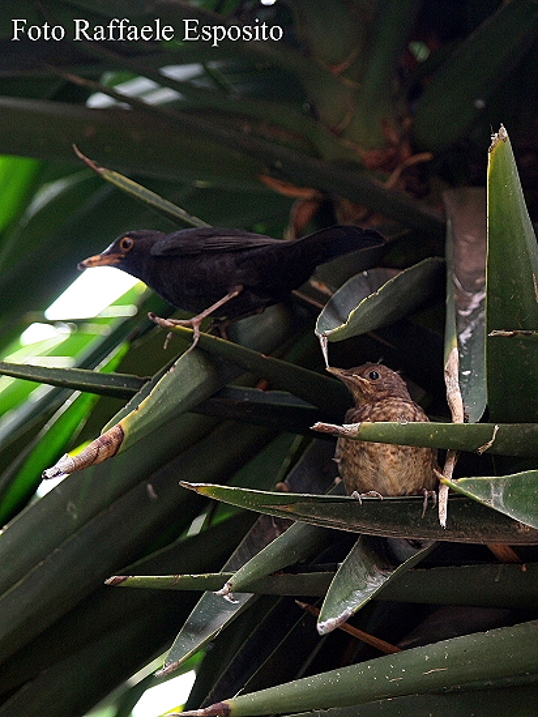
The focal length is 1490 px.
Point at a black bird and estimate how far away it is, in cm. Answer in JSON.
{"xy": [227, 265], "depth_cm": 114.8}
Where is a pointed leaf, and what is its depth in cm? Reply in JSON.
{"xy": [466, 291], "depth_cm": 105.3}
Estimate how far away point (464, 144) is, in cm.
137.1
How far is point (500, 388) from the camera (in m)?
0.84
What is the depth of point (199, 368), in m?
0.94
